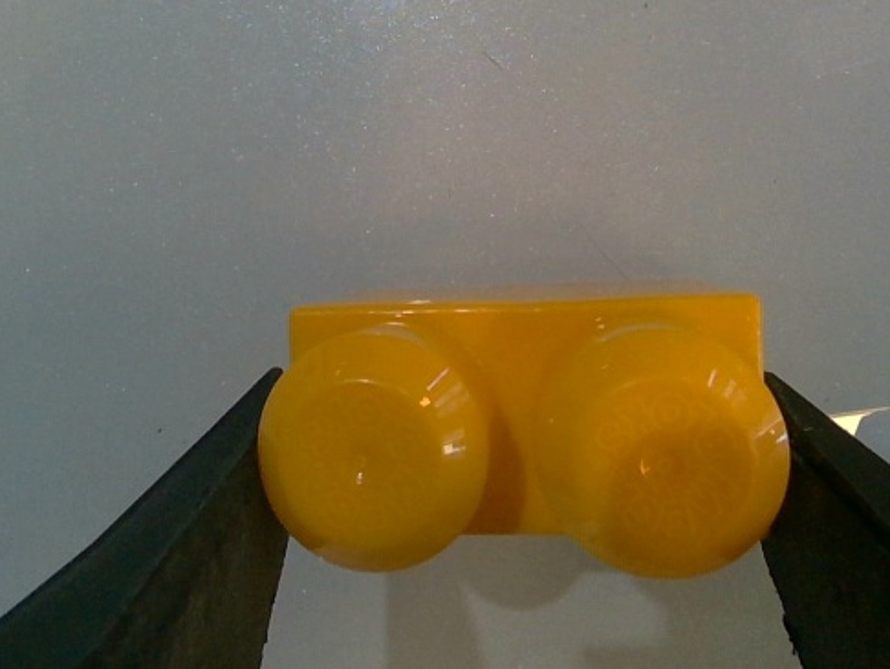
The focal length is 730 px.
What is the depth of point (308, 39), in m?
0.144
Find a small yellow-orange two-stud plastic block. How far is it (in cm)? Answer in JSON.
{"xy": [610, 420], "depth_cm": 7.5}
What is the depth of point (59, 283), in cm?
15.0
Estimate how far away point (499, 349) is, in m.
0.090
